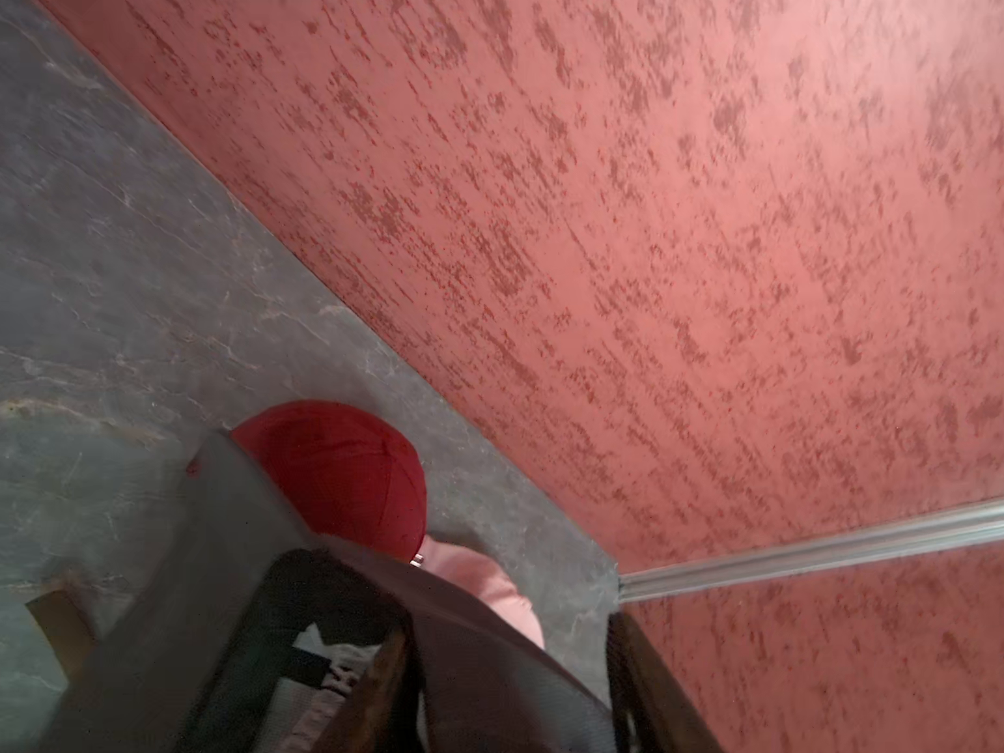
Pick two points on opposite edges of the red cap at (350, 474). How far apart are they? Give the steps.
Actual size ≈ 16.2 cm
Edges: (231, 434), (426, 500)
Size in the image = sqrt((426 - 231)^2 + (500 - 434)^2) = 206 px
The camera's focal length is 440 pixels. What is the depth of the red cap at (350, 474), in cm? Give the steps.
Depth = focal length * actual size / size in the image = 440 * 16.2 / 206 = 34.6 cm
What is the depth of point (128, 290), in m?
0.359
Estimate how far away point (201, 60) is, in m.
0.409
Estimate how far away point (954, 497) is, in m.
0.600
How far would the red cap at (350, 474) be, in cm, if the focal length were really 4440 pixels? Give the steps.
Depth = focal length * actual size / size in the image = 4440 * 16.2 / 206 = 349.2 cm
